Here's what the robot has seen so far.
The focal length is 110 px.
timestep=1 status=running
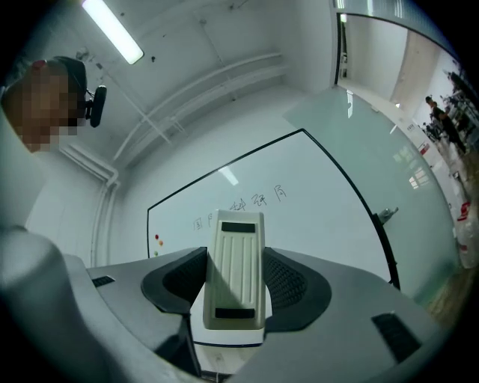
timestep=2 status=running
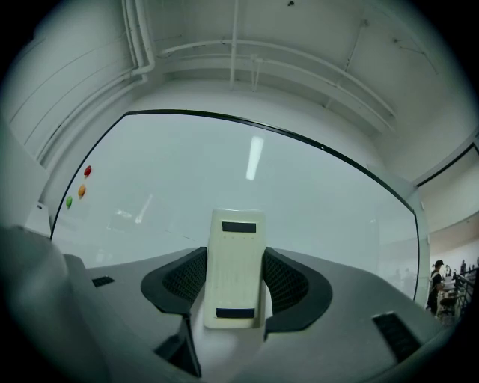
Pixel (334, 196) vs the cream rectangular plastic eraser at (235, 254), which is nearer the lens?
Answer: Measured from the camera, the closer of pixel (334, 196) and the cream rectangular plastic eraser at (235, 254) is the cream rectangular plastic eraser at (235, 254).
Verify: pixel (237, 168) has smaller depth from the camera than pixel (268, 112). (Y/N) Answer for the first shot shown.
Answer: Y
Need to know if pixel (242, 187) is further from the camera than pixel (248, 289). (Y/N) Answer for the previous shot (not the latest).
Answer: Y
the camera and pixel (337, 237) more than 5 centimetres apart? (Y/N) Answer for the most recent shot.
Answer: Y
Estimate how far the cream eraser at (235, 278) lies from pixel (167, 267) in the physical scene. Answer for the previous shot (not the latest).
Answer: Pixel (167, 267) and the cream eraser at (235, 278) sit about 6.3 centimetres from each other.
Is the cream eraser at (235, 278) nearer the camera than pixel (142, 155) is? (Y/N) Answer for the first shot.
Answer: Y
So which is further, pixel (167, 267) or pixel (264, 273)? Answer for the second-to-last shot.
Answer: Measured from the camera, the farther of pixel (167, 267) and pixel (264, 273) is pixel (264, 273).
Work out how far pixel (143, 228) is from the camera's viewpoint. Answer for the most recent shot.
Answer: Pixel (143, 228) is at a depth of 12.0 centimetres.
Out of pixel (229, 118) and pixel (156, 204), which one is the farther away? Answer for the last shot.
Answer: Measured from the camera, the farther of pixel (229, 118) and pixel (156, 204) is pixel (229, 118).
